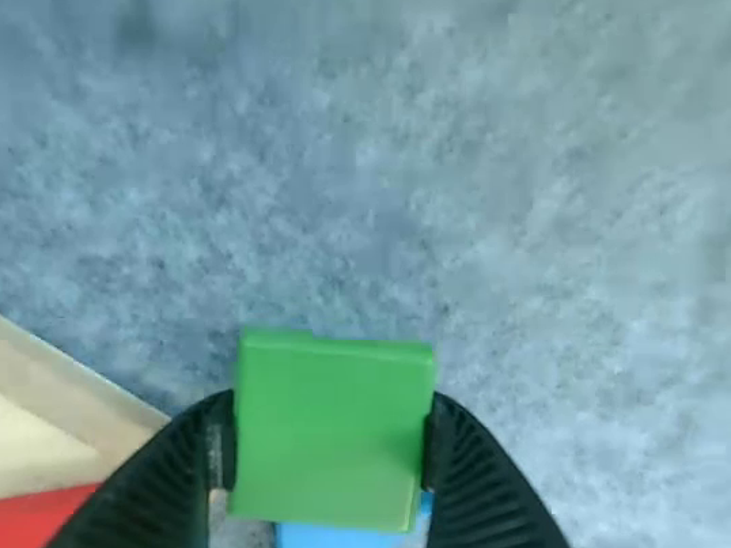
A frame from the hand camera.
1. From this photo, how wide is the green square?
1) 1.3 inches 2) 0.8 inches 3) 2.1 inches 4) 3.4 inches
1)
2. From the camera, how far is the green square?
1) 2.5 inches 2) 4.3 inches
2)
